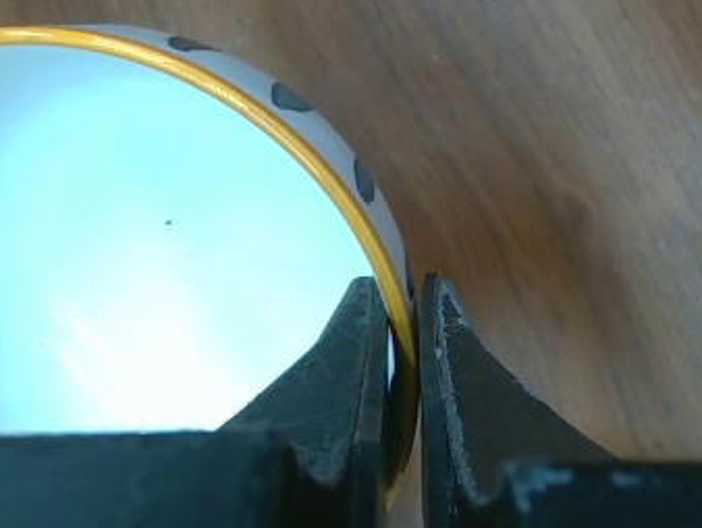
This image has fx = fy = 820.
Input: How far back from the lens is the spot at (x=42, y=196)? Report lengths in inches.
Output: 6.4 in
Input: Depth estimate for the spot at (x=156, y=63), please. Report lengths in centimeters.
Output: 11.5 cm
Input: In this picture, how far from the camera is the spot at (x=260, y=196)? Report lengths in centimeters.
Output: 15.8 cm
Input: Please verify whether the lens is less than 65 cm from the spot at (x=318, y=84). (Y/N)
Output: Y
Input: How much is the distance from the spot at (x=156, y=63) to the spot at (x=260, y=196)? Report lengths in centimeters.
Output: 4.6 cm
